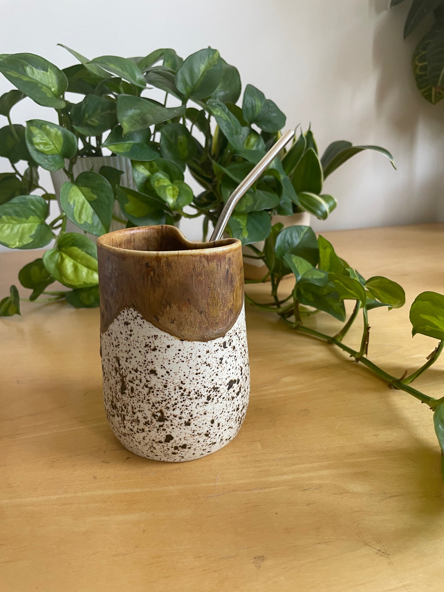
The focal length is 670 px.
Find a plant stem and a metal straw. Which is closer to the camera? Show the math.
Plant stem: pixel (367, 364), depth ≈ 42.9 cm
Metal straw: pixel (249, 183), depth ≈ 36.4 cm
Comparison: 36.4 < 42.9
Closer: metal straw
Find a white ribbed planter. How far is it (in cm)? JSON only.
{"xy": [96, 169], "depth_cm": 52.2}
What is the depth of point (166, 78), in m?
0.48
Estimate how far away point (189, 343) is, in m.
0.32
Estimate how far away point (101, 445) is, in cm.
35.9
